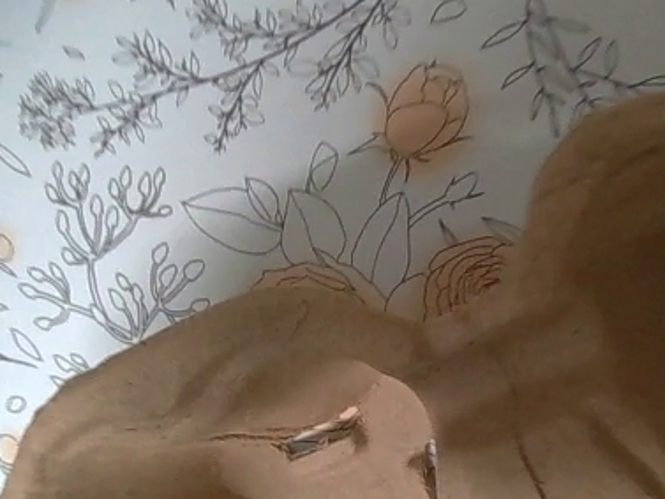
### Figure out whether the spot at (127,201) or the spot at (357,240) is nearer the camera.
the spot at (357,240)

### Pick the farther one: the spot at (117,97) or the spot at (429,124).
the spot at (117,97)

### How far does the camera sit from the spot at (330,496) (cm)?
15.2 centimetres

